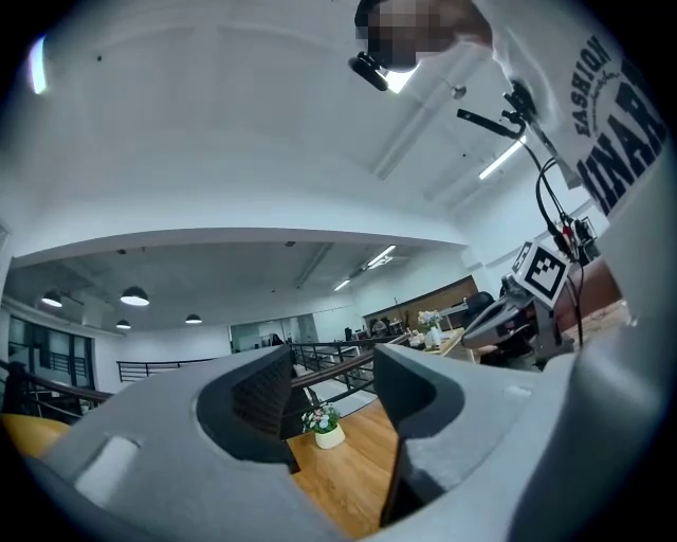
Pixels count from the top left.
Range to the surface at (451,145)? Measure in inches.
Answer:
85.3 in
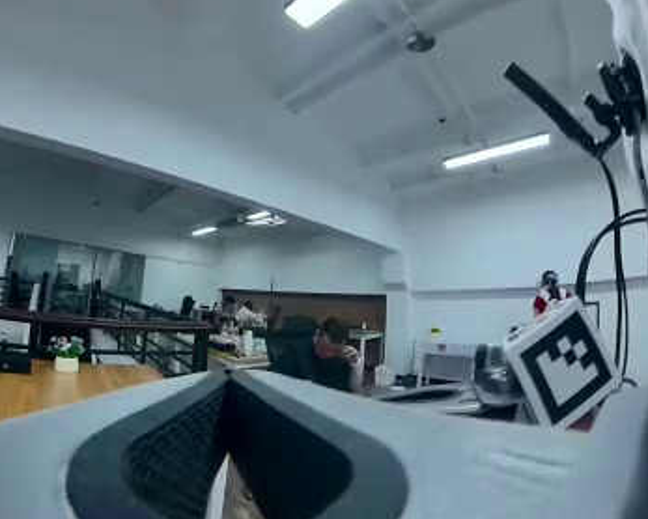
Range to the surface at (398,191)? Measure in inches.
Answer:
197.9 in
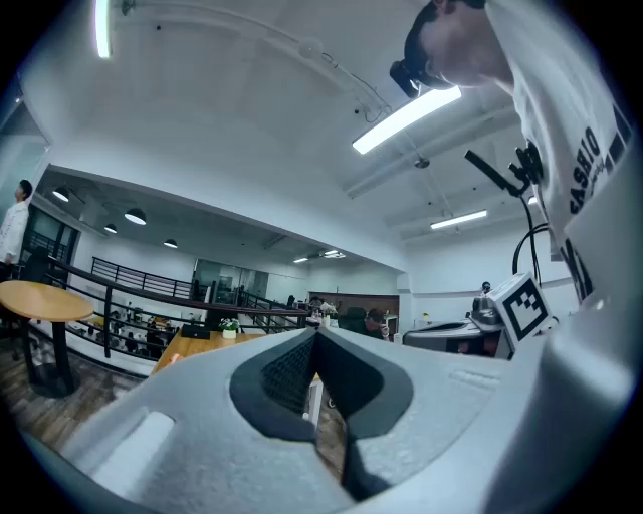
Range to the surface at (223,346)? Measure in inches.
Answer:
39.4 in
